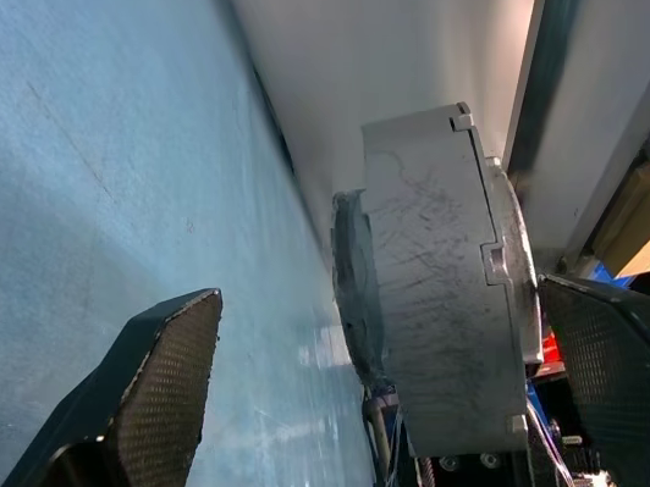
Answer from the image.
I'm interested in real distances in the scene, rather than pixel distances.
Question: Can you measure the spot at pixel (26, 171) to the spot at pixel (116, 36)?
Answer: 109 millimetres

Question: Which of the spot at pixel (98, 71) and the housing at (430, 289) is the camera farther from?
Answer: The spot at pixel (98, 71)

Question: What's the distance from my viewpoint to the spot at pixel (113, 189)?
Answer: 183 millimetres

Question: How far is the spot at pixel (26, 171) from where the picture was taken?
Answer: 135 millimetres

